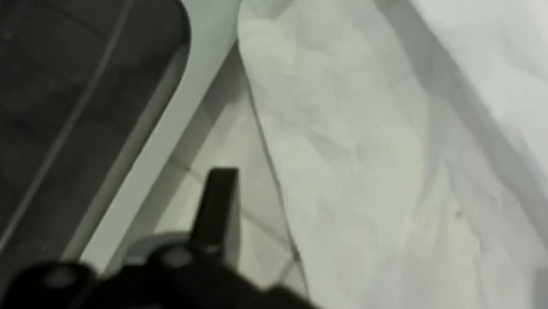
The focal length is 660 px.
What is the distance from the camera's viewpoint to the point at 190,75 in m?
0.24

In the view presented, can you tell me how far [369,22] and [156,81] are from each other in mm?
82

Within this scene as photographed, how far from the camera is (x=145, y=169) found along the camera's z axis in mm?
254

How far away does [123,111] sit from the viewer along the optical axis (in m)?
0.23

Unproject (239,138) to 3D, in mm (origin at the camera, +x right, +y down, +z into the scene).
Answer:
(-14, -7, 271)

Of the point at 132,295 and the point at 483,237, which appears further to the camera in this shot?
the point at 483,237

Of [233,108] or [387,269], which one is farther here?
[233,108]

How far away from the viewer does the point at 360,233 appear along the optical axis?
0.765 feet

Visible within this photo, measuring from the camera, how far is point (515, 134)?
0.755ft

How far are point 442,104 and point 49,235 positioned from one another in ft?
0.50

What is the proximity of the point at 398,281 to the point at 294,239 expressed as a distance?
0.130 feet

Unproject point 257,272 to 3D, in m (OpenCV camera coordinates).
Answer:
(-0.006, 0.046, 0.260)

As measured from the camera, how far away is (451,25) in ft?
0.73

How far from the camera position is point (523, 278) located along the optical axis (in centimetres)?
22.5

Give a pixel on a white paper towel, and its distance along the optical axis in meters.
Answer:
(399, 133), 0.238 meters

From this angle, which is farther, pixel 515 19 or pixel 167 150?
pixel 167 150

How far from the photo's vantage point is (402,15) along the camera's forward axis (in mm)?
242

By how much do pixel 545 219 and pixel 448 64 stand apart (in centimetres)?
6.4
